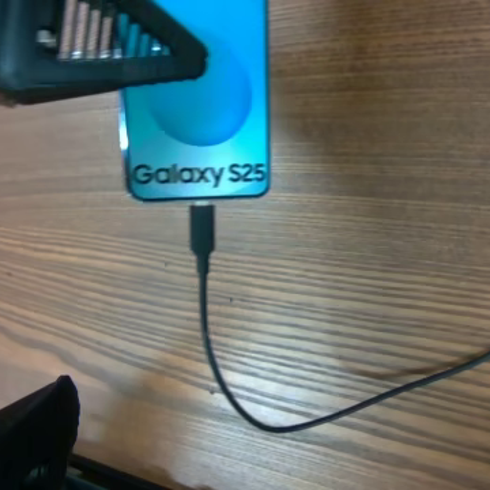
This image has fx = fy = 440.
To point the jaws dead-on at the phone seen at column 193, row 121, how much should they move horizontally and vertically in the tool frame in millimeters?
46 millimetres to the left and 37 millimetres up
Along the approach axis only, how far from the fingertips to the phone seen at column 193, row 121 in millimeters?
139 millimetres
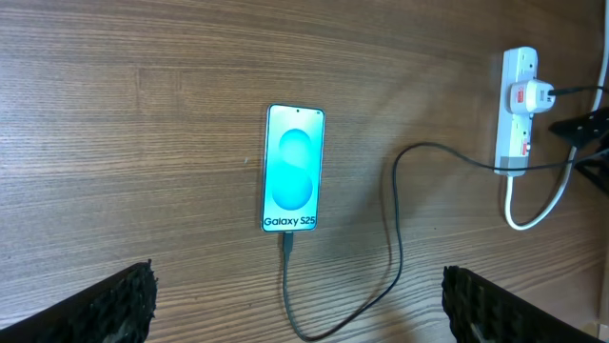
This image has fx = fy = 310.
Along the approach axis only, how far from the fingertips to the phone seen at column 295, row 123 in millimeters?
273 millimetres
